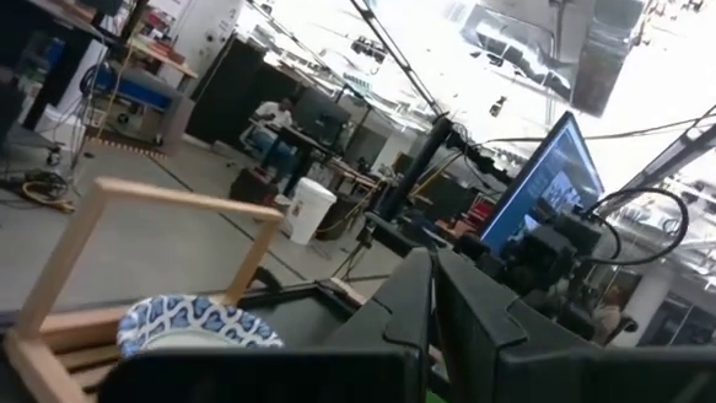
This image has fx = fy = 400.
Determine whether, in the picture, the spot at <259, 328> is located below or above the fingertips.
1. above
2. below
2. below

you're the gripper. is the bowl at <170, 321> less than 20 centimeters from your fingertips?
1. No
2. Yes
1. No

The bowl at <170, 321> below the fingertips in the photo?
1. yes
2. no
1. yes

